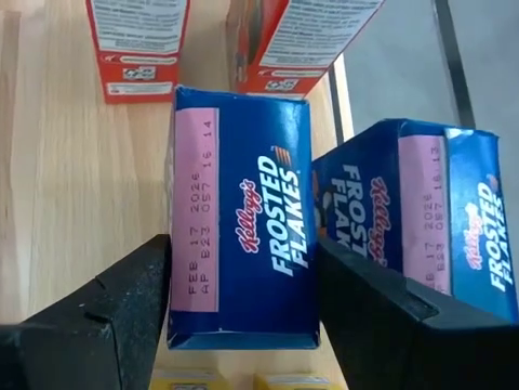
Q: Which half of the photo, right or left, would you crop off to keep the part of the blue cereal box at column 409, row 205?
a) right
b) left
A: b
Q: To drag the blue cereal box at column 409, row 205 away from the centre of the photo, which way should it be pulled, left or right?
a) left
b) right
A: b
